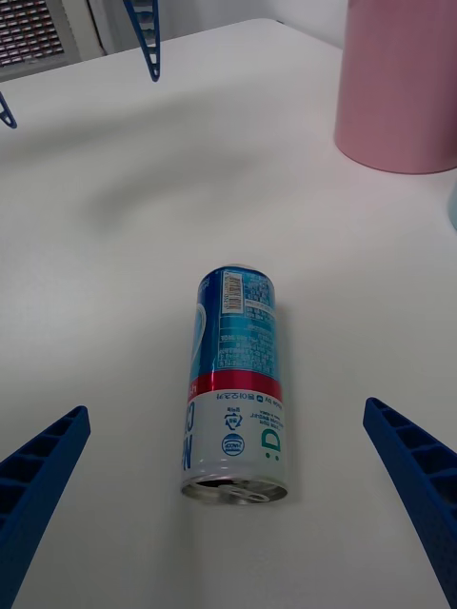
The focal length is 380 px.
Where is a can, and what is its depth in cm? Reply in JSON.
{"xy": [233, 428], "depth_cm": 17.4}
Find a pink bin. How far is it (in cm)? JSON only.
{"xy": [399, 83], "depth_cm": 31.8}
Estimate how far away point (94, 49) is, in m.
1.359
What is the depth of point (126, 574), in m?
0.182
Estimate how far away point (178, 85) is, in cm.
57.3
